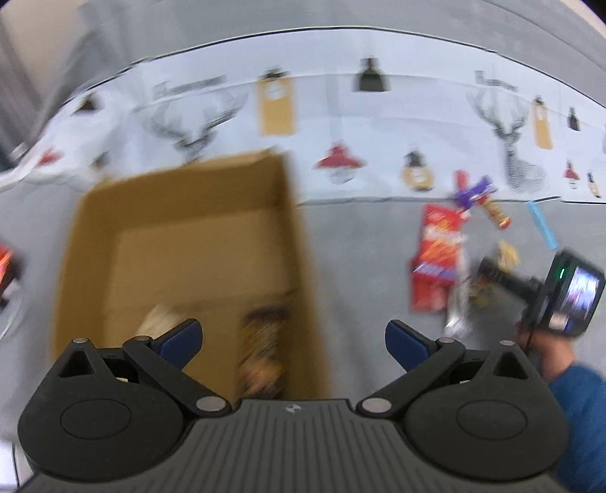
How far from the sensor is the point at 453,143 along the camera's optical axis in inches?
17.04

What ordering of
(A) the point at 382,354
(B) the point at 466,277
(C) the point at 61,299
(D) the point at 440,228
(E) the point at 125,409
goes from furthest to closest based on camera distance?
(D) the point at 440,228, (B) the point at 466,277, (A) the point at 382,354, (C) the point at 61,299, (E) the point at 125,409

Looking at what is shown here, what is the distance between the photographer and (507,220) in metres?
0.397

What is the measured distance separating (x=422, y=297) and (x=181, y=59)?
551 mm

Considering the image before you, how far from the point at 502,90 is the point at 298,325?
59.9 centimetres

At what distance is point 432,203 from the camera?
16.69 inches

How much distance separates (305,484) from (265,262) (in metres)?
0.326

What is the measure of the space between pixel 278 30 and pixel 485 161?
445mm

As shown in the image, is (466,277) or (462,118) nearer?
(466,277)

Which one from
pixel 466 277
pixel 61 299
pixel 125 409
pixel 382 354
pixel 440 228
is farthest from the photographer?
pixel 440 228

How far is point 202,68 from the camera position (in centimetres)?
40.1

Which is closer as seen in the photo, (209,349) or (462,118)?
(209,349)

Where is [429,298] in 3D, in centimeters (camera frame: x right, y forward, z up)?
(18.0, 34.7, -5.9)

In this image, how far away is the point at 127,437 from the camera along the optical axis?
42 mm

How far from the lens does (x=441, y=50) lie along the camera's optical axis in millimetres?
368

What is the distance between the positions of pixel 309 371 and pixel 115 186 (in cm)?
32.8

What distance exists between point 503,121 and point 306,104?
1.318 ft

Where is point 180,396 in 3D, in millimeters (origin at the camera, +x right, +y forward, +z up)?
(-30, 61, -36)

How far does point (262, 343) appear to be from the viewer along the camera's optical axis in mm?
295

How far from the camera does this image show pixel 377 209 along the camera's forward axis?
0.424m

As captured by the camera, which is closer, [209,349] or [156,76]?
[209,349]

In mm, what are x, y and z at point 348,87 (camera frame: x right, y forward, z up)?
(89, 413, 283)

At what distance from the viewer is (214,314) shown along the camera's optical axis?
12.92 inches
